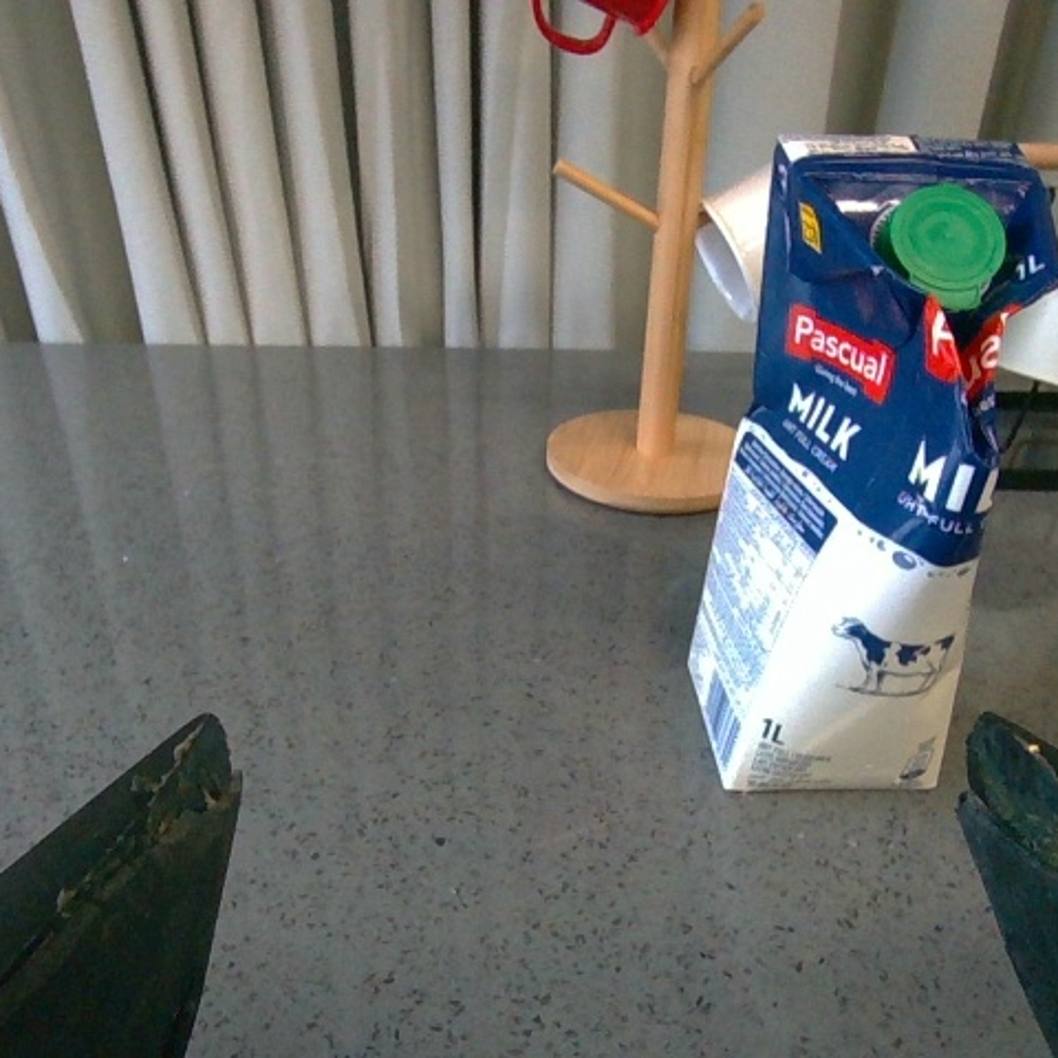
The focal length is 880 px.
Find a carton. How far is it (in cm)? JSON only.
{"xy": [865, 468], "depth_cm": 24.1}
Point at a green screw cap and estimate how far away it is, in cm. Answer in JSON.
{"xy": [942, 236], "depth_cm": 22.2}
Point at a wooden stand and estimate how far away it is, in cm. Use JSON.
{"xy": [653, 461], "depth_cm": 50.5}
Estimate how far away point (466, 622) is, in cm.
38.6
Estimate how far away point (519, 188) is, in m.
0.652
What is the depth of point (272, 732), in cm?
32.3
